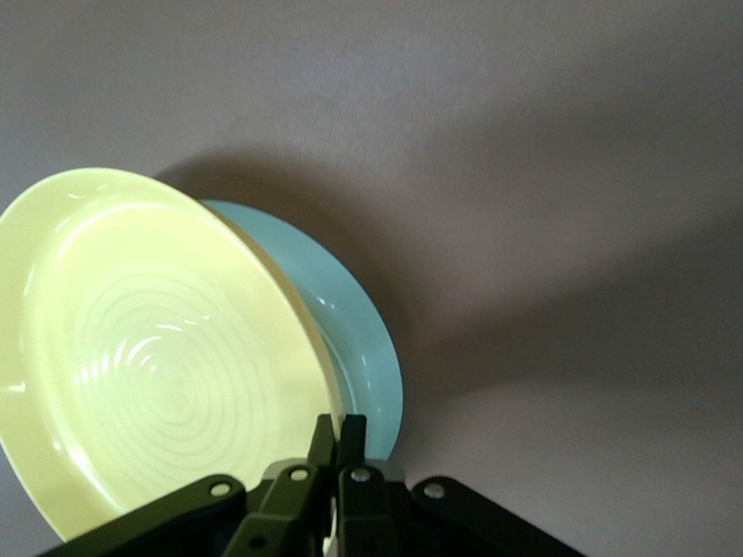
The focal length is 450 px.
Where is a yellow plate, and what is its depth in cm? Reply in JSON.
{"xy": [151, 348], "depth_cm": 19.0}
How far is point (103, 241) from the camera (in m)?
0.182
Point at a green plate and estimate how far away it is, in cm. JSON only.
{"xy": [354, 335], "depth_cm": 20.7}
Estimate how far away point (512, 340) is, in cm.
18.7
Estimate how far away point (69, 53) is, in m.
0.204
